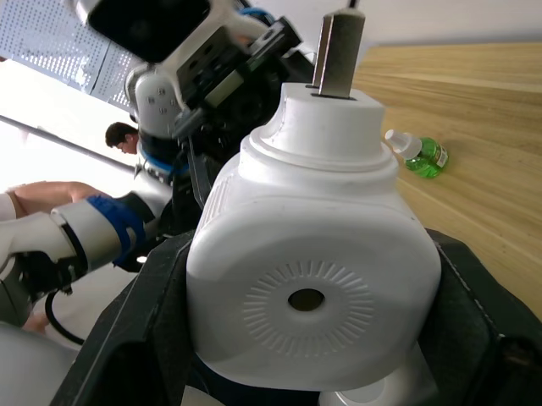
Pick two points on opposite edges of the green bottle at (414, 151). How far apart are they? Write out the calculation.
True size: about 4.0 cm
Edges: (406, 165), (422, 138)
Apparent size = sqrt((422 - 406)^2 + (165 - 138)^2) = 31 px
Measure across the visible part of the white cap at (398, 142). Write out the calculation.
True size: about 4.6 cm
Edges: (385, 136), (418, 152)
Apparent size = sqrt((418 - 385)^2 + (152 - 136)^2) = 37 px
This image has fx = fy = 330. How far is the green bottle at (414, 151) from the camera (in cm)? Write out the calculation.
Depth = focal length * true size / apparent size = 330 * 4.0 / 31 = 42.6 cm
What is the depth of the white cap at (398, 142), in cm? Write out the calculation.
Depth = focal length * true size / apparent size = 330 * 4.6 / 37 = 41.0 cm
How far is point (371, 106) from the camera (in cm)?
6.6
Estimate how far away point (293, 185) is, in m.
0.07
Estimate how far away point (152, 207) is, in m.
0.31
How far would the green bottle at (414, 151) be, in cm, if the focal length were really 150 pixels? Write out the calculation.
Depth = focal length * true size / apparent size = 150 * 4.0 / 31 = 19.4 cm
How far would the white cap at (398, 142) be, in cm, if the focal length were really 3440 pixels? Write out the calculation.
Depth = focal length * true size / apparent size = 3440 * 4.6 / 37 = 427.7 cm
